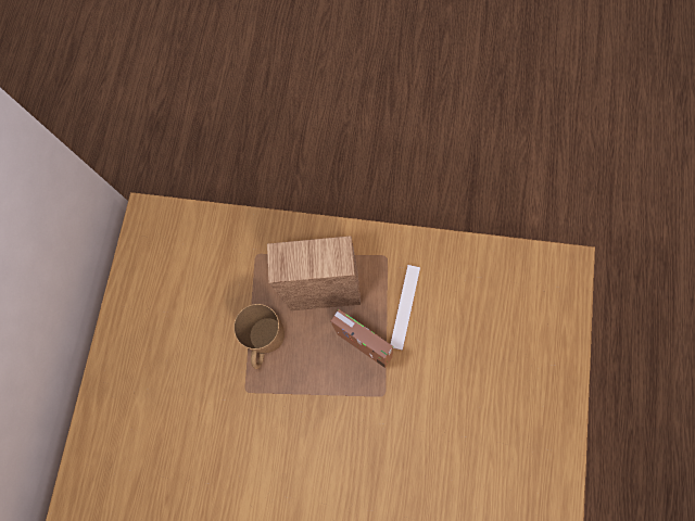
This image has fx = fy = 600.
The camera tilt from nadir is 16 degrees.
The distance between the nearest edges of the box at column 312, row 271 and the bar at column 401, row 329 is 7.6 cm.
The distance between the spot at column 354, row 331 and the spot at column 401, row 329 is 17.6 cm.
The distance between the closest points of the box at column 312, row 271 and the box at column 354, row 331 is 3.6 cm.
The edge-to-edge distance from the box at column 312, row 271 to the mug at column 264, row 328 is 2.6 cm.
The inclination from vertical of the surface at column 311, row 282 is 2 degrees.
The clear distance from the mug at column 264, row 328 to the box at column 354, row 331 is 9.9 cm.
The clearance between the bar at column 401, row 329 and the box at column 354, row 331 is 1.3 cm.
